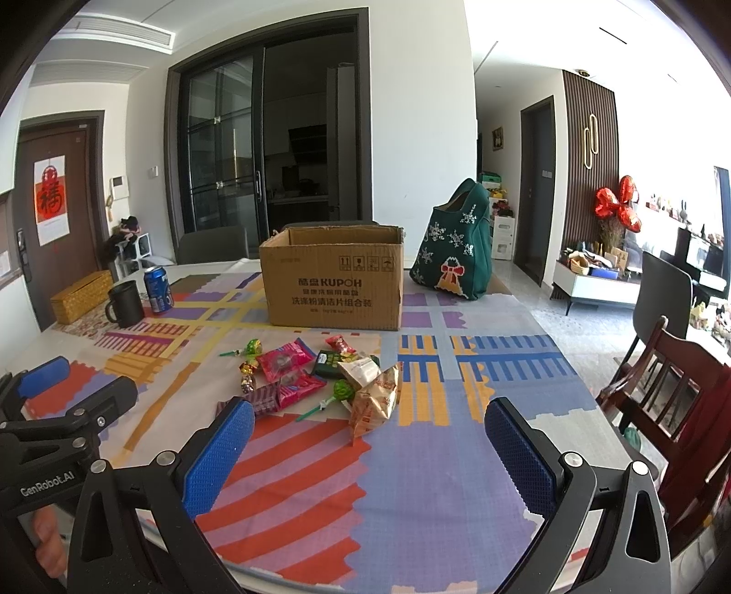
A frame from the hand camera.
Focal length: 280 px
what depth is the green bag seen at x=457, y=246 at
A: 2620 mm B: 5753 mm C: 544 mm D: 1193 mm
C
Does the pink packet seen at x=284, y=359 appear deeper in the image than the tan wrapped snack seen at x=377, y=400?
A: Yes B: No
A
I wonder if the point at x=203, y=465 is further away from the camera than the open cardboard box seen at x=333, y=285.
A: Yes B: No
B
